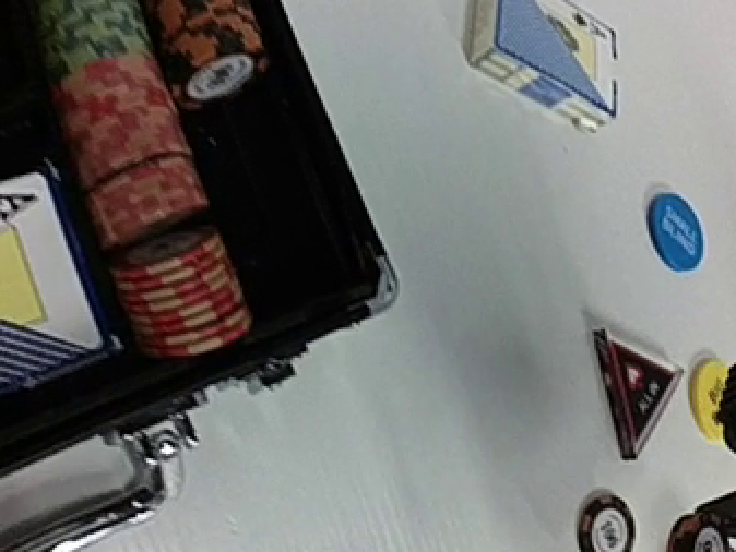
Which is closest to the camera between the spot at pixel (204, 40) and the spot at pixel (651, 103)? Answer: the spot at pixel (204, 40)
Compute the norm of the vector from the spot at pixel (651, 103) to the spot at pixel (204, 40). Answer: 0.323 m
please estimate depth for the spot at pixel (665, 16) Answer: 0.503 m
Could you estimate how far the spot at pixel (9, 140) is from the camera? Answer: 0.232 m
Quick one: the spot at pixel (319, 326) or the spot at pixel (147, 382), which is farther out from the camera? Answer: the spot at pixel (319, 326)
